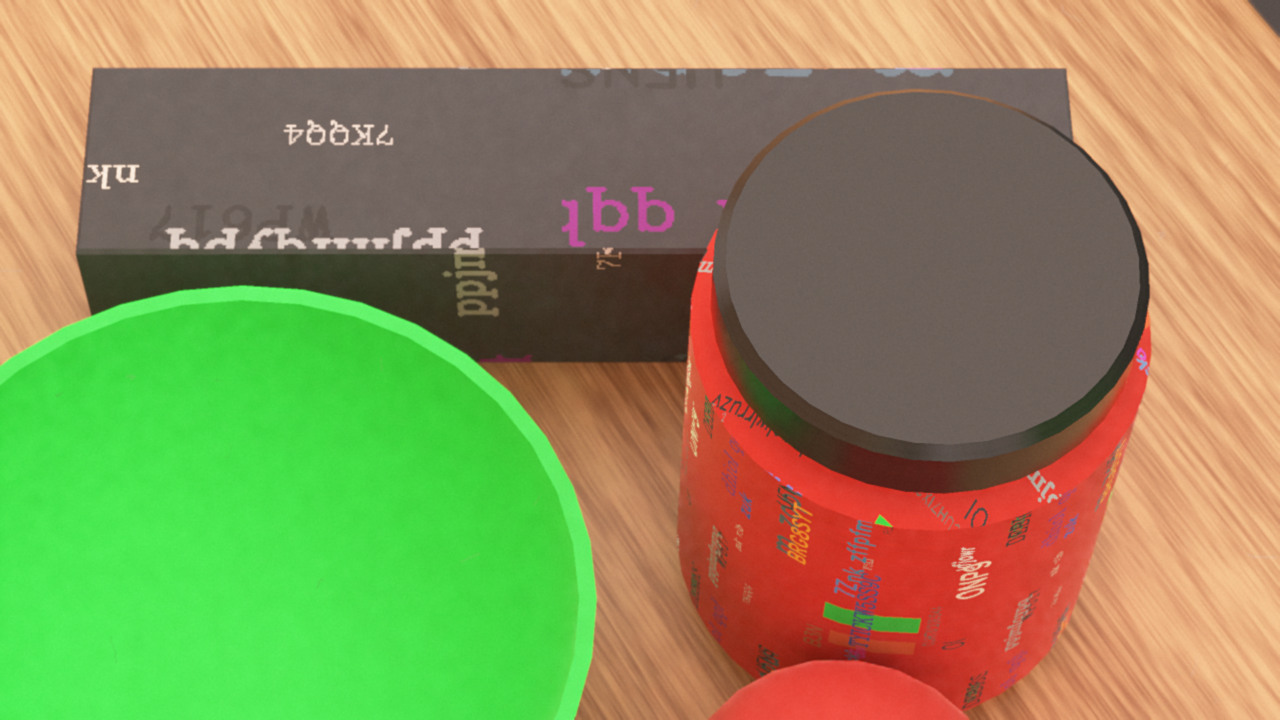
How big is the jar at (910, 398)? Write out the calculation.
True size ≈ 10.3 cm
Edges: (870, 663), (957, 92)
Apparent size = √((957 - 870)² + (663 - 92)²) = 578 px
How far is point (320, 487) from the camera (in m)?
0.593
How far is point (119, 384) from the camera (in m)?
0.578
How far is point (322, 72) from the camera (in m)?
0.606
